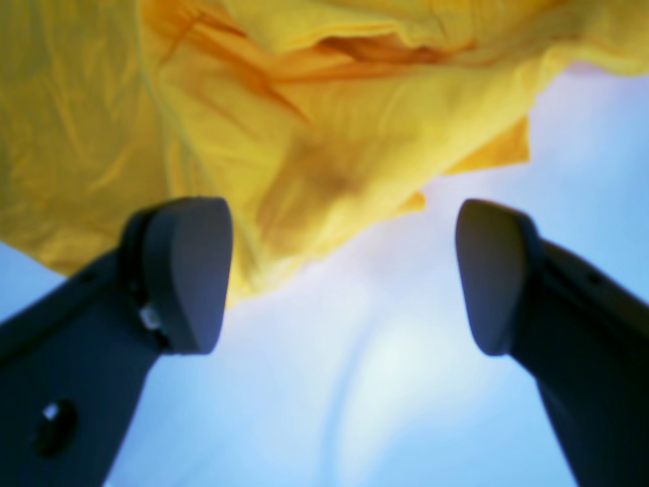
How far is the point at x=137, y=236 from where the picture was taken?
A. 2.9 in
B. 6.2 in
A

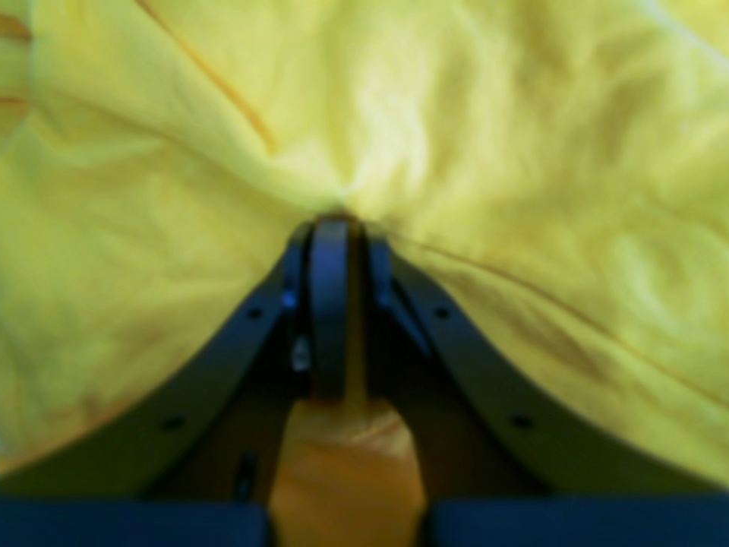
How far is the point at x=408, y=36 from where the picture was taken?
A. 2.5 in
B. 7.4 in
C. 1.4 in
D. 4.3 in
D

